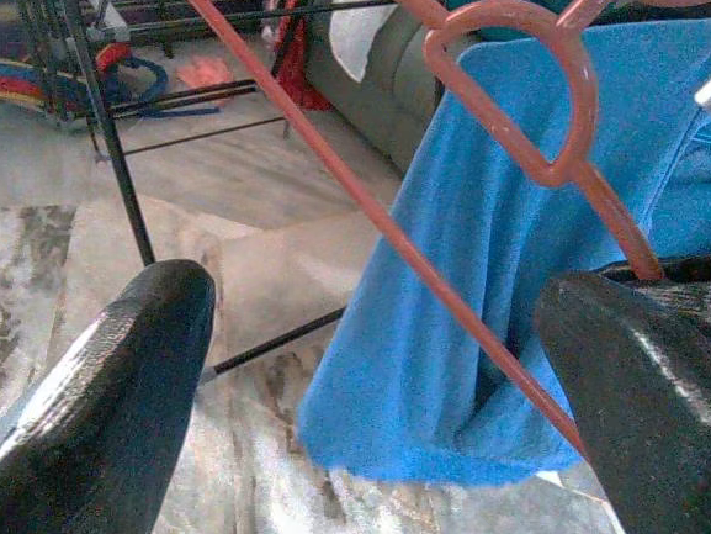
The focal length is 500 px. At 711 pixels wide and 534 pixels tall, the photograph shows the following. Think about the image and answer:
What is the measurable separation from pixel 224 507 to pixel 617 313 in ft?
2.575

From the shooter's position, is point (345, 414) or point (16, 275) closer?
point (345, 414)

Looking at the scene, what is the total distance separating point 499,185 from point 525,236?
0.203 feet

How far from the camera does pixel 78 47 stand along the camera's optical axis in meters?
0.538

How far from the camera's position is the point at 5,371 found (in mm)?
813

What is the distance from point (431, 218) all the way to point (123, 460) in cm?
36.4

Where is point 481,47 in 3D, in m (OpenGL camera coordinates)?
(0.080, 0.140, -0.319)

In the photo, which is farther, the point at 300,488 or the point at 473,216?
the point at 300,488

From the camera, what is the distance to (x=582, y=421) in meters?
0.088

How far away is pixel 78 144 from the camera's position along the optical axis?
1.163 metres

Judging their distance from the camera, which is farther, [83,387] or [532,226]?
[532,226]

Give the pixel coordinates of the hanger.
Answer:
(503,99)

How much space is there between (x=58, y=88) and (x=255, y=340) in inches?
28.01

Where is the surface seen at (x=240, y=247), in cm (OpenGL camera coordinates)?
(-24.1, 4.2, -105.6)

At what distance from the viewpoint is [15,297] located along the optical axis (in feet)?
2.953

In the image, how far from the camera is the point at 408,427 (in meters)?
0.607

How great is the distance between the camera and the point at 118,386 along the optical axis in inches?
2.50

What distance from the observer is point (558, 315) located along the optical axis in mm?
96
